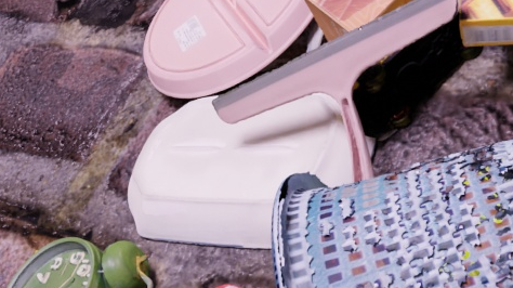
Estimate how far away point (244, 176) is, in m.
0.88
